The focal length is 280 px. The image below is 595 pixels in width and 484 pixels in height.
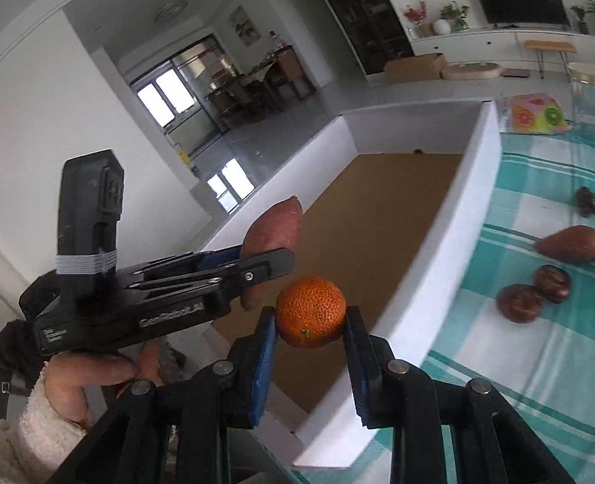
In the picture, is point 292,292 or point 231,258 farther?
point 231,258

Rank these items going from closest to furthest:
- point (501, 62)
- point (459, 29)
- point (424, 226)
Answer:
point (424, 226) < point (501, 62) < point (459, 29)

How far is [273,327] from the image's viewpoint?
104mm

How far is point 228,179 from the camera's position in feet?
8.852

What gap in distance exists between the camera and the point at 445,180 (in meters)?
0.356

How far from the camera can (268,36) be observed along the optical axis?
137.13 inches

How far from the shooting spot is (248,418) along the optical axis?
0.200ft

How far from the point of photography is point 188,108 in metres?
4.497

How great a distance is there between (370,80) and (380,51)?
42.5 cm

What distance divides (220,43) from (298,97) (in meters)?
2.341

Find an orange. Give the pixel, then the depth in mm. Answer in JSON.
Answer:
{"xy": [310, 311], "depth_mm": 104}

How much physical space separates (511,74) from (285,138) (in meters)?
2.313

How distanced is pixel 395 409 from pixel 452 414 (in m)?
0.018

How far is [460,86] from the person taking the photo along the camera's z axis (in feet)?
5.696

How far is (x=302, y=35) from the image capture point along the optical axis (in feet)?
10.781

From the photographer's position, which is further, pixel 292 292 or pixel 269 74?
pixel 269 74

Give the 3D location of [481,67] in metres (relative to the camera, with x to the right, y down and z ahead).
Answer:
(1.609, -1.558, 1.673)

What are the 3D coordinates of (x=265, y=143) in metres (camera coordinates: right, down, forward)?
(-0.363, -1.112, 2.967)
